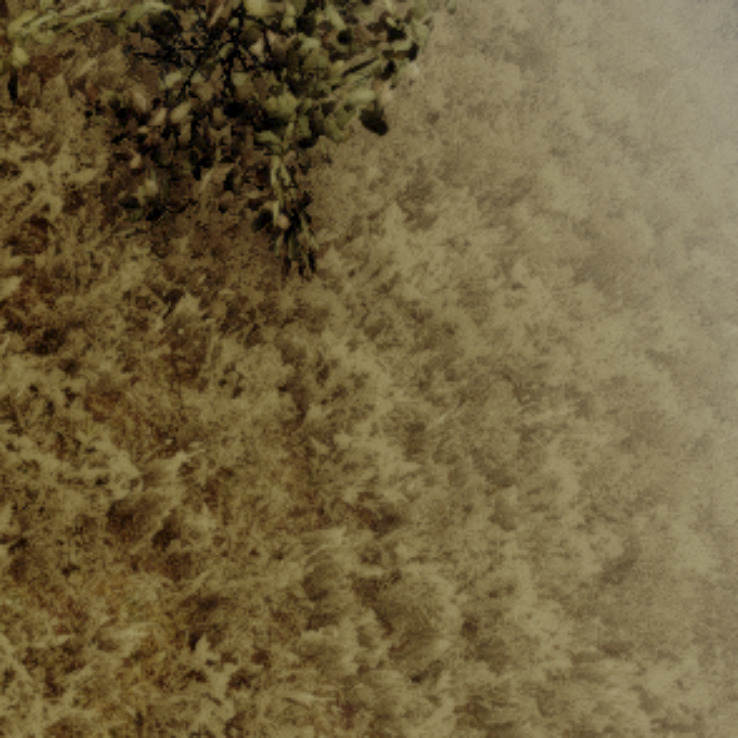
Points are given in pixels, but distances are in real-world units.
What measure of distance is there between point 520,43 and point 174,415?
714cm

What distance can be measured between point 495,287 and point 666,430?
231 cm

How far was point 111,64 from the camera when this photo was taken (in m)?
4.80

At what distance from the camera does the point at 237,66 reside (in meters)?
5.47

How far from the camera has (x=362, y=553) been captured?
4.59 meters

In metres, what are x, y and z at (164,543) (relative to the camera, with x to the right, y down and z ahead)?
(-1.06, 0.91, 3.96)

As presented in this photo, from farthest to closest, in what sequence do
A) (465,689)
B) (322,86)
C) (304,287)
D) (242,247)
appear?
(304,287) > (465,689) > (242,247) > (322,86)

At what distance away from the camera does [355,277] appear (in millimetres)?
5563

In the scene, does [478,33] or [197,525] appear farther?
[478,33]

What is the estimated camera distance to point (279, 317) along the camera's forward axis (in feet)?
16.3

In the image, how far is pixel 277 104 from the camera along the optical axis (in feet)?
11.9

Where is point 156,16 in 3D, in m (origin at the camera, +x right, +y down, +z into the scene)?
(-0.85, -1.36, 3.23)

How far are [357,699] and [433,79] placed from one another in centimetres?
570

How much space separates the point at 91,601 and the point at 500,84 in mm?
6881

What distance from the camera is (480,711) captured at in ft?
16.5

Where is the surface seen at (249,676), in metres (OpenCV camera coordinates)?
(-0.63, 1.60, 3.96)

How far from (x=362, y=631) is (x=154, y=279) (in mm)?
2290

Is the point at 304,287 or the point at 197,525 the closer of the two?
the point at 197,525

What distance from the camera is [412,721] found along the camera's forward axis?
14.1ft

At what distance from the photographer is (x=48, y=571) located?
10.5 feet

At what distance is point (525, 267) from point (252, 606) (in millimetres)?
4493

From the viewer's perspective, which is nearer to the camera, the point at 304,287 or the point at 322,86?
the point at 322,86

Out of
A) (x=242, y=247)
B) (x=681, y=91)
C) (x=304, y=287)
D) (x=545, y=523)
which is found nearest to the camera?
(x=242, y=247)
